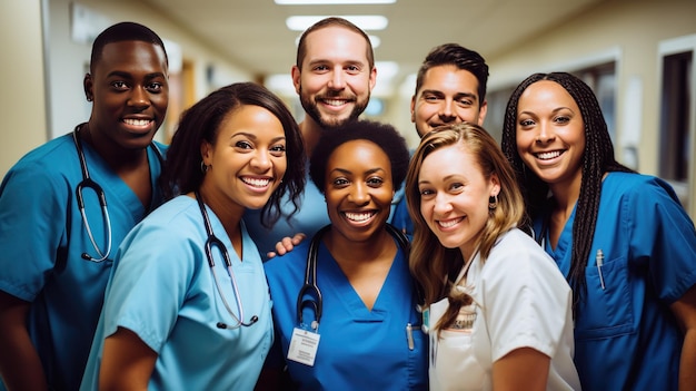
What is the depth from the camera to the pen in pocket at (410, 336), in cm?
115.3
